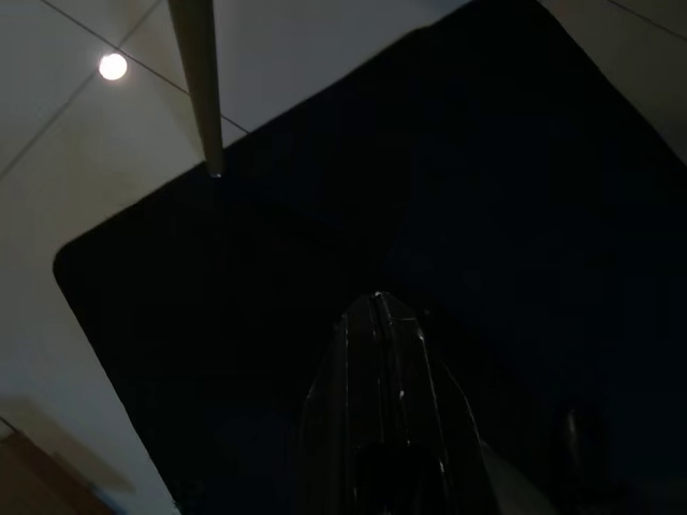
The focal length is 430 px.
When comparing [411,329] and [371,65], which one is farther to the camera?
[371,65]

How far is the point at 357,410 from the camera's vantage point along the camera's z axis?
73 mm

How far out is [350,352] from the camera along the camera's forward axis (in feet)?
0.287

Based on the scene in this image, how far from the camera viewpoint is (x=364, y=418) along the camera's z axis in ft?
0.234

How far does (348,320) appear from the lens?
9.7cm

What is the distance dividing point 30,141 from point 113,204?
20.5 centimetres

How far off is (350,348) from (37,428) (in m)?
0.713

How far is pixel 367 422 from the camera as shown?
0.232ft

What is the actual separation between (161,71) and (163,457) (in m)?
0.645

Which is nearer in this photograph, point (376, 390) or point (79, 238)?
point (376, 390)

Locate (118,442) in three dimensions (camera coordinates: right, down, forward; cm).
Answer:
(-32.4, 25.9, 60.0)

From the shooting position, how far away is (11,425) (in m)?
0.599

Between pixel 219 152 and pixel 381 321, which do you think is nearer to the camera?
pixel 381 321

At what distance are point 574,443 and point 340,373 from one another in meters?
0.659

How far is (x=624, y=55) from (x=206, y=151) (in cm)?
80.3

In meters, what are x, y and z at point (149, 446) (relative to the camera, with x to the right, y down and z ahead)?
(-0.281, 0.267, 0.604)

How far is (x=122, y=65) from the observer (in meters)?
0.751

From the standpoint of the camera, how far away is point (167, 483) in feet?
1.954

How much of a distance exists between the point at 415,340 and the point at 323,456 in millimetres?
29

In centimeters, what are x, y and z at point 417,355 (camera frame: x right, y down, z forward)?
(1.4, 1.9, 8.3)

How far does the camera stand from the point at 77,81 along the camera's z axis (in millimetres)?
751
